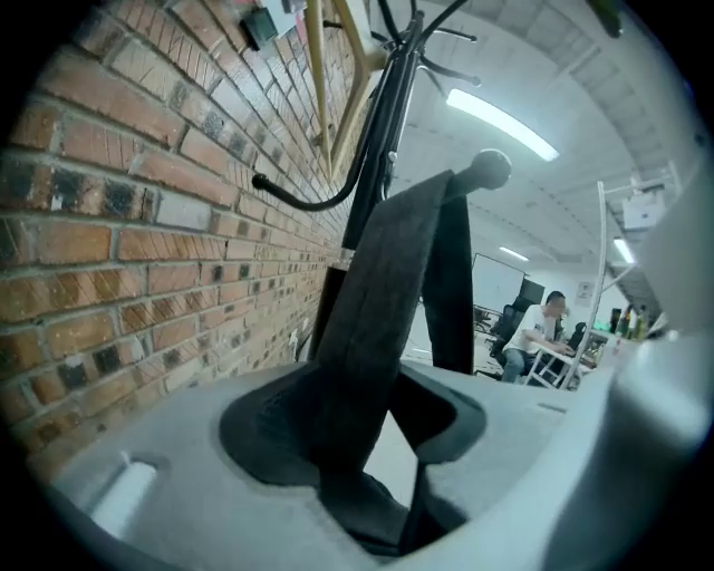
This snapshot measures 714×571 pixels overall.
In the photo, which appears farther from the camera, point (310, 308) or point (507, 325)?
point (507, 325)

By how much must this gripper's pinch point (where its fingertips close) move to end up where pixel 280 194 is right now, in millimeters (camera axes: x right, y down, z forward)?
(-96, -156, 63)

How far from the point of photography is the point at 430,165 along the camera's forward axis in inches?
93.37

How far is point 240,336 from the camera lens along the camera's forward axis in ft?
1.606

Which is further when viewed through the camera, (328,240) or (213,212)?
(328,240)

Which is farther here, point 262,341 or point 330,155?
point 330,155

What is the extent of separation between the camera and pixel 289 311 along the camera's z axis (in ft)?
2.963

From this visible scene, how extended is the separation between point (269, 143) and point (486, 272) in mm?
3299

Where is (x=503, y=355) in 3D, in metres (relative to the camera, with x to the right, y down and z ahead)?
(1.590, 0.780, 1.395)

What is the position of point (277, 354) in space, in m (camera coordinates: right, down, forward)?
(-0.448, 0.403, 0.863)

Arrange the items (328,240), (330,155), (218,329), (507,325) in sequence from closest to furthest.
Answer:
(218,329) → (330,155) → (328,240) → (507,325)

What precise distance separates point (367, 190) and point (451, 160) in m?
2.966

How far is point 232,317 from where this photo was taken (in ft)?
1.419

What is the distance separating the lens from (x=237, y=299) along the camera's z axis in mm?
438

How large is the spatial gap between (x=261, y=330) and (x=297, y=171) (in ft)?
2.116

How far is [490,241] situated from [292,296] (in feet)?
14.249

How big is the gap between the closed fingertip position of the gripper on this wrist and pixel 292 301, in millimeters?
880

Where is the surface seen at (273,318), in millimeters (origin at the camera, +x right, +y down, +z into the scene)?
(-380, 163, 722)

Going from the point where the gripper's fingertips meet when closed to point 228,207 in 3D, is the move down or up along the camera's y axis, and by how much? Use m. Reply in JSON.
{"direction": "up", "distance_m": 0.226}

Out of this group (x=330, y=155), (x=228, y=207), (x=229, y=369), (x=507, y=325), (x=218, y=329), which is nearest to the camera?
(x=228, y=207)

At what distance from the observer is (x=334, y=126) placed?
26.36 inches

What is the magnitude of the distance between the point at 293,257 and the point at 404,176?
3.214 metres

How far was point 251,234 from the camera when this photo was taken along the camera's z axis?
1.402 ft

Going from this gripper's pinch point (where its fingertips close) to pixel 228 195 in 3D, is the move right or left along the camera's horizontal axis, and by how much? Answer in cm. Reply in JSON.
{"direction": "left", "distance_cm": 29.4}

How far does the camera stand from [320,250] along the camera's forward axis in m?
1.185

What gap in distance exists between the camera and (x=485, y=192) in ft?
7.852

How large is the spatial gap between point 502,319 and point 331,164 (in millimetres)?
2578
